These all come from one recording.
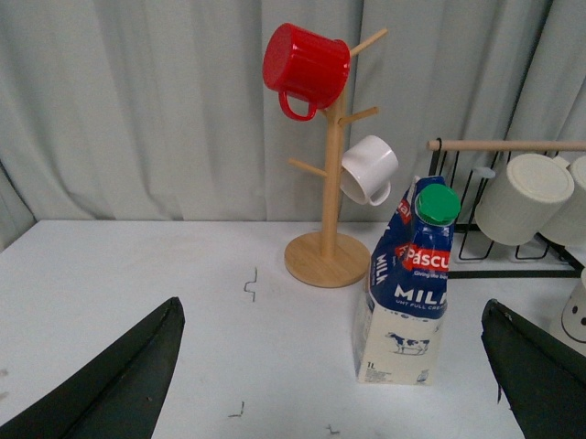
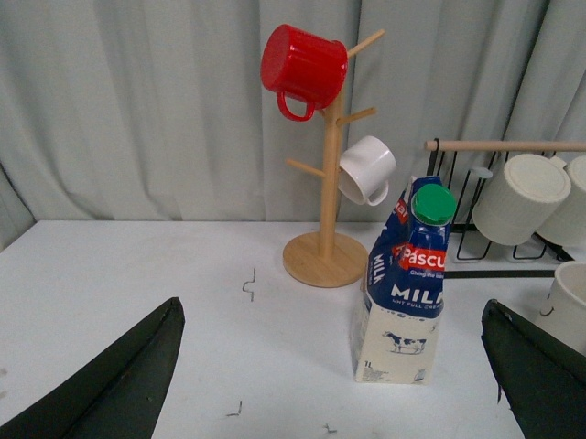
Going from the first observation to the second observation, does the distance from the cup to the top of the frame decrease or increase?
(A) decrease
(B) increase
B

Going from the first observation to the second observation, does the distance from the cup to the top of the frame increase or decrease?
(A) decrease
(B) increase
B

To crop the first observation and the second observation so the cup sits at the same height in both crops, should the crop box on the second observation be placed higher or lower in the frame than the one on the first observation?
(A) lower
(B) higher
A

